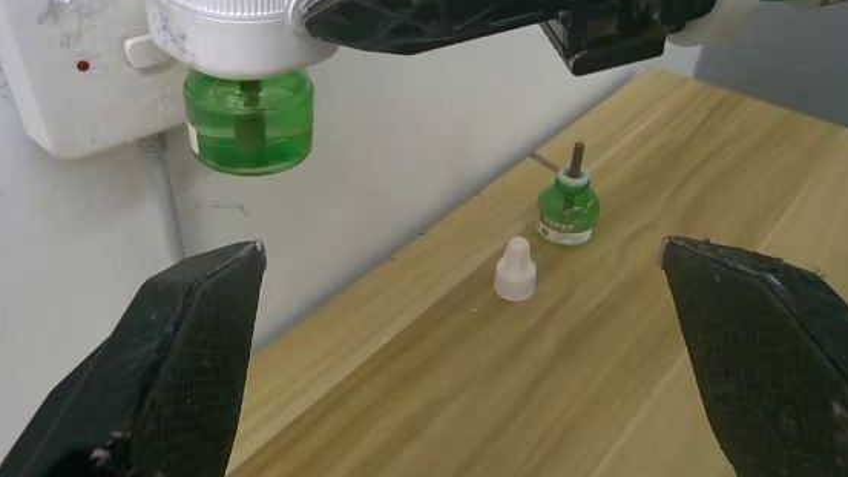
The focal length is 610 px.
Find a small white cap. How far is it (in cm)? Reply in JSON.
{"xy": [516, 278], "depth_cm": 39.7}
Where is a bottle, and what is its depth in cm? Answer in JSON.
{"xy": [571, 204], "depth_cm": 42.2}
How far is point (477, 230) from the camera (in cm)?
46.1
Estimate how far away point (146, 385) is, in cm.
6.3
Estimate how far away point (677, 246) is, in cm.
10.1
